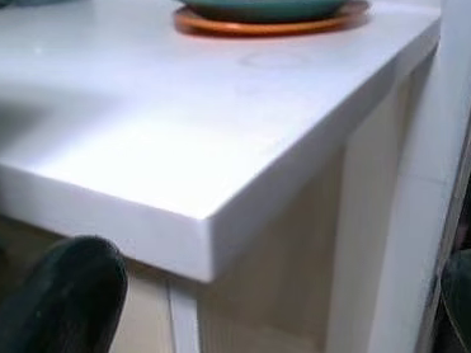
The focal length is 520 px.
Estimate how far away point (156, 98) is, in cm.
35.9
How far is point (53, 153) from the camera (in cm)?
28.7
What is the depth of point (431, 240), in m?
0.794
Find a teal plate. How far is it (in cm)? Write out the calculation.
Position in the image: (269, 12)
Edges: (180, 1), (345, 2)
Apparent size = √((345 - 180)² + (2 - 1)²) = 165 px
True size ≈ 17.0 cm
Depth = focal length × true size / apparent size = 520 × 17.0 / 165 = 53.6 cm
